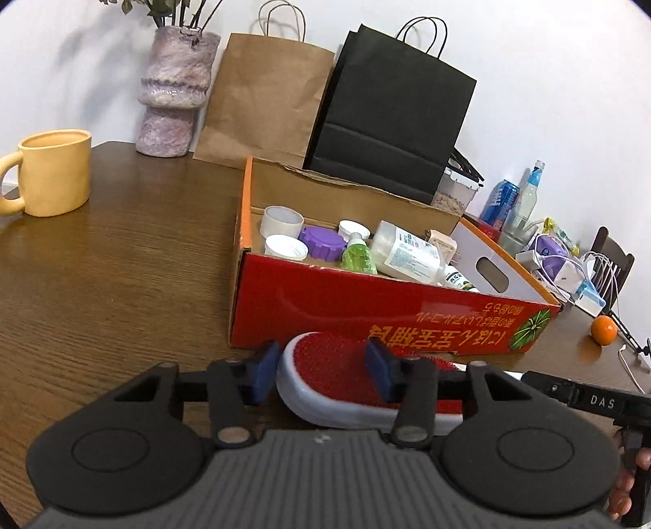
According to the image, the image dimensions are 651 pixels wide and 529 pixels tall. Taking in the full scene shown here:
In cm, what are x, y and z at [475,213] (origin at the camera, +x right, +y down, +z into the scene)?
(41.1, -16.1, 74.3)

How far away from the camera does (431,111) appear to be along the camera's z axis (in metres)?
0.48

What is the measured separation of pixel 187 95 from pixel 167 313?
0.42 meters

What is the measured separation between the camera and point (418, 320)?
0.20 m

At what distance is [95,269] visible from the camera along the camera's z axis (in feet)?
0.63

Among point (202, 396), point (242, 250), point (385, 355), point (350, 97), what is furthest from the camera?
point (350, 97)

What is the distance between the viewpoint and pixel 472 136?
618 mm

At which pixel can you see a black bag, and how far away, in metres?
(391, 118), 0.484 metres

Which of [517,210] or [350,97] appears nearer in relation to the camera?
[350,97]

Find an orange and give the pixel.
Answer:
[603, 331]

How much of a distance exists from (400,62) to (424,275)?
1.288 ft

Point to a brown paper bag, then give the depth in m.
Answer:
(261, 98), 0.475 m

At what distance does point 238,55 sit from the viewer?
1.451ft

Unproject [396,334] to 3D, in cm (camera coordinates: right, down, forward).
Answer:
(5.0, 4.3, 20.3)

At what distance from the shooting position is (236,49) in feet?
1.44

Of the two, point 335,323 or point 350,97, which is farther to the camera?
point 350,97

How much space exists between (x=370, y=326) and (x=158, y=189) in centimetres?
32.9

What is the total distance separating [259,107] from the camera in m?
0.48

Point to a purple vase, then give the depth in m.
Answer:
(171, 94), 0.394 m

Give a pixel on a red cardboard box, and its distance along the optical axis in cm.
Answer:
(366, 313), 18.4 cm

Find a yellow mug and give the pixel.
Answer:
(53, 175)

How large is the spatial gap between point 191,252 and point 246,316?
0.13 m

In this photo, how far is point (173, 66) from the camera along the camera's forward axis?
1.207 ft
